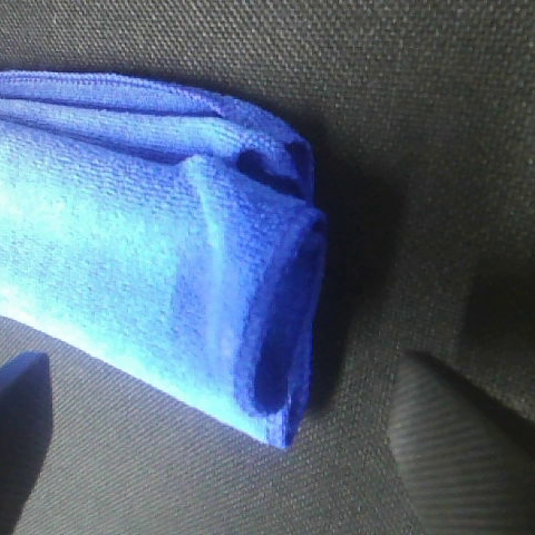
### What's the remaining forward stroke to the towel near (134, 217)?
approximately 1.2in

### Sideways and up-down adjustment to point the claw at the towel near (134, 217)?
left 0.8in; up 1.2in

